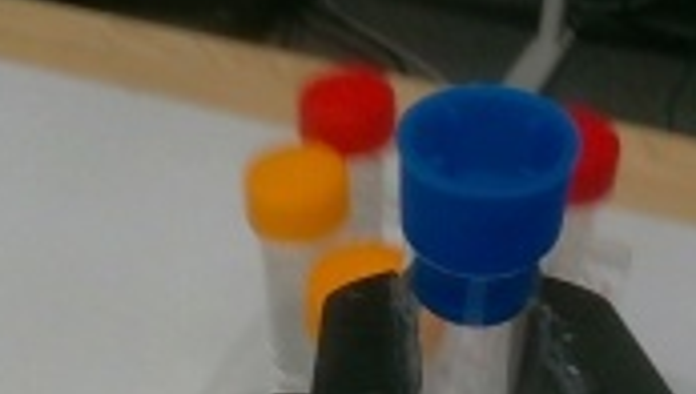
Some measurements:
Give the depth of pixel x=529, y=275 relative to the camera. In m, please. 0.076
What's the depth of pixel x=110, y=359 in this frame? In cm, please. 29.5
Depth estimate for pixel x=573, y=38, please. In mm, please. 1809
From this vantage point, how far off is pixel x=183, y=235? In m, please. 0.349
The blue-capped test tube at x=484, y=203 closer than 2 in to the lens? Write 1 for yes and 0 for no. 0
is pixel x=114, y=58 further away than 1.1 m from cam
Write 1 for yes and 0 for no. 0
